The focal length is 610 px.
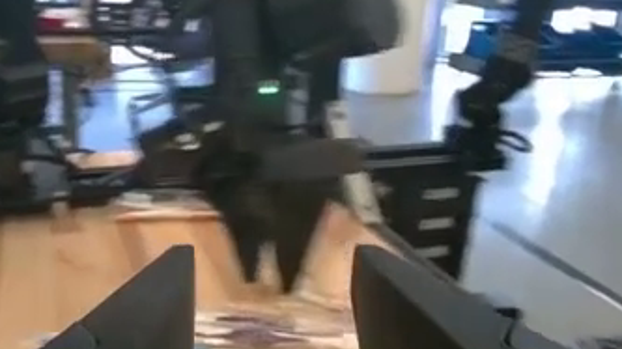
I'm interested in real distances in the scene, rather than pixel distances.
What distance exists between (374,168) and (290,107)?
37.8 cm

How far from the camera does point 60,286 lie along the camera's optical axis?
48.7 centimetres

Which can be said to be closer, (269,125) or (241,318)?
(269,125)

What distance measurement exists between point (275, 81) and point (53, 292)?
0.26 meters

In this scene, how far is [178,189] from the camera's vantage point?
674 millimetres

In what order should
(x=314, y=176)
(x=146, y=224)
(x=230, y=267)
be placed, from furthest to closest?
(x=146, y=224) → (x=230, y=267) → (x=314, y=176)

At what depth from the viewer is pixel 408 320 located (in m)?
0.08

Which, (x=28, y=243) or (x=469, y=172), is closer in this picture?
(x=28, y=243)

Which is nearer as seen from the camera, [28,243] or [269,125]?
[269,125]

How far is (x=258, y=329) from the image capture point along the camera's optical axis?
0.45m

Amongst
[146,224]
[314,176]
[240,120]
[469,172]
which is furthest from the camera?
[469,172]

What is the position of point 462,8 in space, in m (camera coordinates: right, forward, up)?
(1.058, 4.488, 1.192)

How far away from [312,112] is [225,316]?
1.060 ft

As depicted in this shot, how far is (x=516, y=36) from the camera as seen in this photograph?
2.581 feet

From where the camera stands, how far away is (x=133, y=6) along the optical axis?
2.31m

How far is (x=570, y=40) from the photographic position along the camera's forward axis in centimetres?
512.1

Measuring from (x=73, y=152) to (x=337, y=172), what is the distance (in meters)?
0.50

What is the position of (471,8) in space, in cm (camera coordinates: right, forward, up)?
(112.4, 449.2, 119.1)

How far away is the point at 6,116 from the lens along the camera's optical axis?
0.57 metres

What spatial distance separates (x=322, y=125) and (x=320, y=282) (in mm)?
239

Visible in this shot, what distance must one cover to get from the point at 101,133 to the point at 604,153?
10.101 feet

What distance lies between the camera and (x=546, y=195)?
3.28 metres

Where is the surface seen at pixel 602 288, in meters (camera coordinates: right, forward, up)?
(1.065, 2.406, -0.422)
